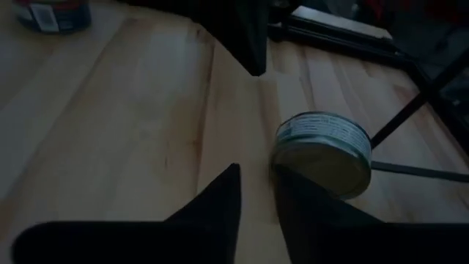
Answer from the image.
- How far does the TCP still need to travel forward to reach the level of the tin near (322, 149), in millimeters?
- Roughly 67 mm ahead of the tips.
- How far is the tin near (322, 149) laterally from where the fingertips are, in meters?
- It comes to 0.05 m right.
